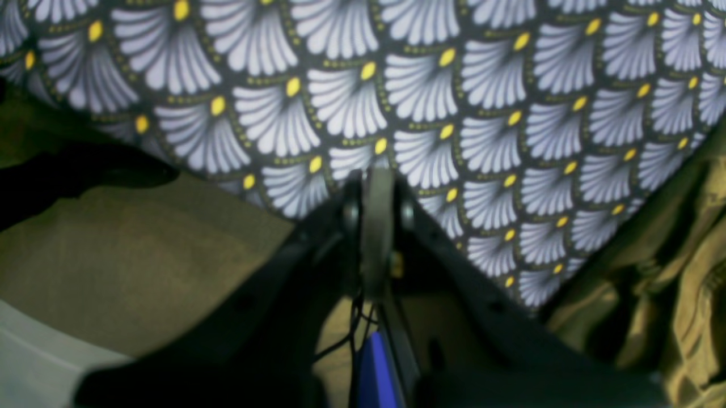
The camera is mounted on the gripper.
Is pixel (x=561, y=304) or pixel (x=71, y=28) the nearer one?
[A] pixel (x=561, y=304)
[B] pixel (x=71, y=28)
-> B
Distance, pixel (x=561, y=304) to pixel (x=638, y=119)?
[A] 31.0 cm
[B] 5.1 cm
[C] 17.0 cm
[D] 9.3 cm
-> D
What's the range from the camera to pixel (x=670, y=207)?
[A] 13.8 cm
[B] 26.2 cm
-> A
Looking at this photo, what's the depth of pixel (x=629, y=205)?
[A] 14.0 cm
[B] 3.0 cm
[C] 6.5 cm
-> A
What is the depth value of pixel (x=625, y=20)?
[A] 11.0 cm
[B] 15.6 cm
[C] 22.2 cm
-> A
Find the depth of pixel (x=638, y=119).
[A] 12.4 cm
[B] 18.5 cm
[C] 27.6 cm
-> A
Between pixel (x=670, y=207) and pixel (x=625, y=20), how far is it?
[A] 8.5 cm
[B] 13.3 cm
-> A
